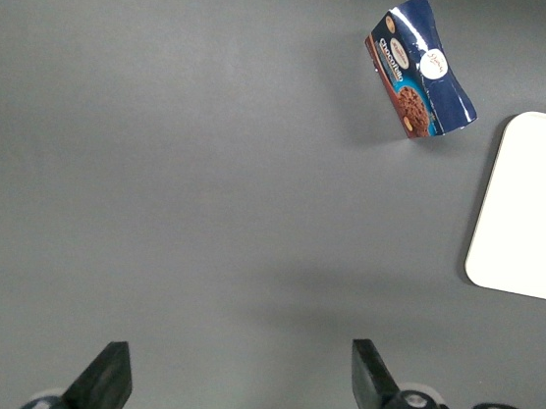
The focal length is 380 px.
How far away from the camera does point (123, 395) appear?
5.44 inches

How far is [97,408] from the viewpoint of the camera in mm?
117

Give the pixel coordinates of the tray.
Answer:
[528,209]

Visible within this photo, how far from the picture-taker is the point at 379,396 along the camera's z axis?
0.111 meters

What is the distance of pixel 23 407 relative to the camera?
0.336 ft

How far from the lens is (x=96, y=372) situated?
0.122 m

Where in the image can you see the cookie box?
[418,65]

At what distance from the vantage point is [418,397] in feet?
0.335

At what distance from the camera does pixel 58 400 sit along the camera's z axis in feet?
0.342
